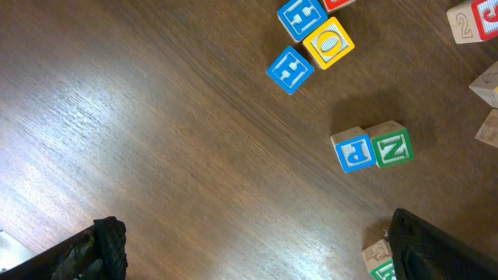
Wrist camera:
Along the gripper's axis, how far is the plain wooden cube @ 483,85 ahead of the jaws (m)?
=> 0.137
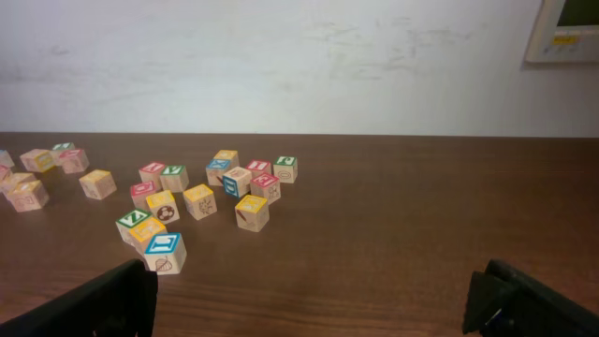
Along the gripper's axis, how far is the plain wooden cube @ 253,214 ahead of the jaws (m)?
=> 0.231
